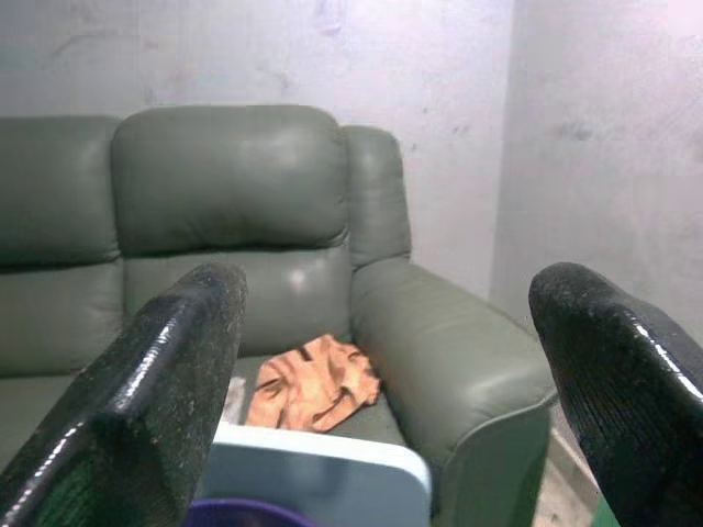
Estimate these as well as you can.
Prompt: Say which is nearer to the lens: pixel (x=204, y=195) or pixel (x=203, y=302). Answer in a sentence.
Response: Pixel (x=204, y=195) and pixel (x=203, y=302) differ in depth, and the closer of them is pixel (x=203, y=302).

Prompt: What's the z-distance of pixel (x=293, y=321) from the camera? Answer in a sentence.
Response: Pixel (x=293, y=321) lies at roughly 98.0 centimeters from the camera.

Prompt: Which is closer to the camera if you compare pixel (x=672, y=204) and pixel (x=211, y=278)? Answer in a sentence.
Response: Of the two, pixel (x=672, y=204) and pixel (x=211, y=278), the one nearest the camera is pixel (x=211, y=278).

Prompt: Pixel (x=205, y=290) from pixel (x=335, y=195), distance? Answer in a sentence.
Response: Going straight from pixel (x=205, y=290) to pixel (x=335, y=195) covers 97.5 centimeters.

Prompt: Is it the case that pixel (x=335, y=195) lies farther from the camera than pixel (x=205, y=290)? (yes/no)
Response: yes

